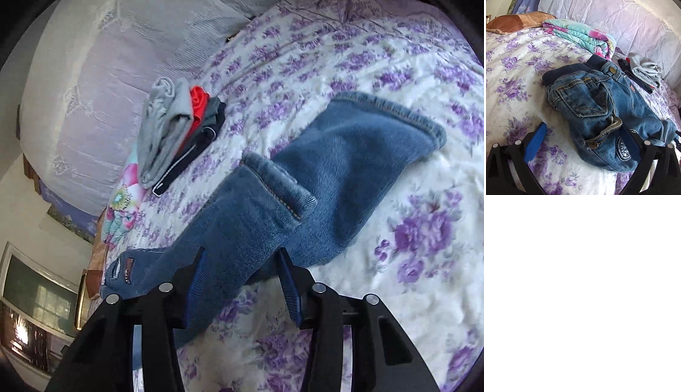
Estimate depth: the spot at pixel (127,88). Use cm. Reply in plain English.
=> 54.7 centimetres or so.
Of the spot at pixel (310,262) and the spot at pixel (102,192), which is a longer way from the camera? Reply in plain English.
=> The spot at pixel (102,192) lies farther out.
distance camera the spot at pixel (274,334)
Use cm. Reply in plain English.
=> I'd estimate 10.7 centimetres.
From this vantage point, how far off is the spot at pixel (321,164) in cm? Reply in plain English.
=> Roughly 11.2 centimetres from the viewpoint.
